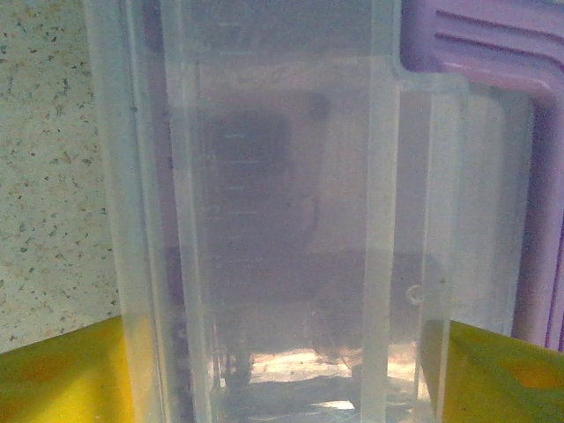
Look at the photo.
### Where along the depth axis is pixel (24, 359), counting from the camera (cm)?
6.8 centimetres

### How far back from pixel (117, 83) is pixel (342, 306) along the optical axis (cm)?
4.5 centimetres

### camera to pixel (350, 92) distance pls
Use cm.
19.7 centimetres

